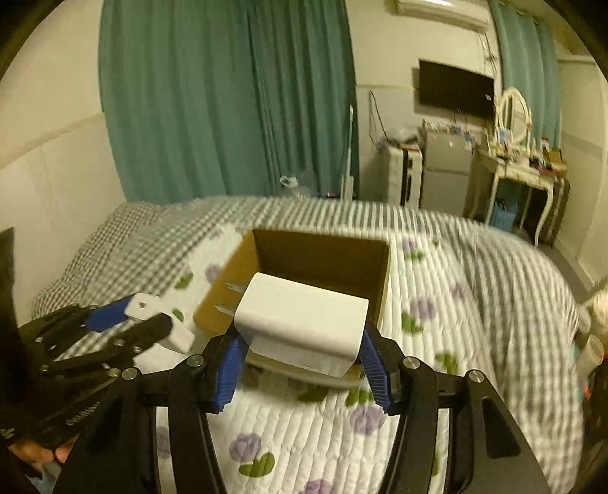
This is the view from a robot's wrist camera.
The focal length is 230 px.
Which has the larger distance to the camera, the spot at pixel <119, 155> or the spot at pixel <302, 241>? It would be the spot at pixel <119, 155>.
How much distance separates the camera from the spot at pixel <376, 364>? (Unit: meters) Somewhere near 0.076 m.
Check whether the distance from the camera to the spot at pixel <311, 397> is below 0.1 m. no
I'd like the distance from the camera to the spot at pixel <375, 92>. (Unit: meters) It's about 1.613 m away.
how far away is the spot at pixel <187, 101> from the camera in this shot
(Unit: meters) Looks like 1.087 m.
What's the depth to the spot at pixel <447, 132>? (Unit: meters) Approximately 1.371 m.
